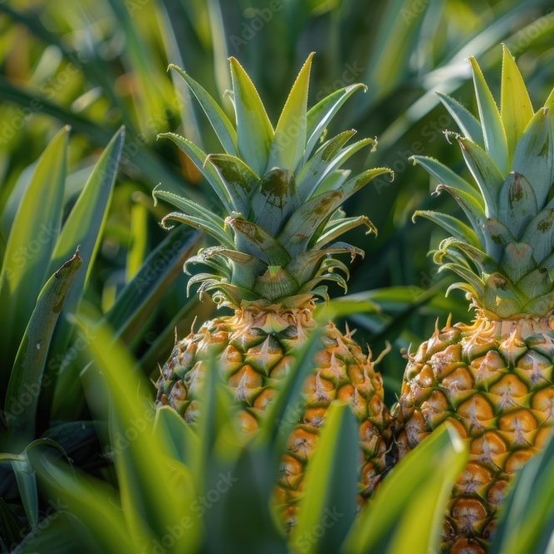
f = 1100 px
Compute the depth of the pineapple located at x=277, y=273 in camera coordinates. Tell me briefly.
The camera is 0.569 meters from the pineapple located at x=277, y=273.

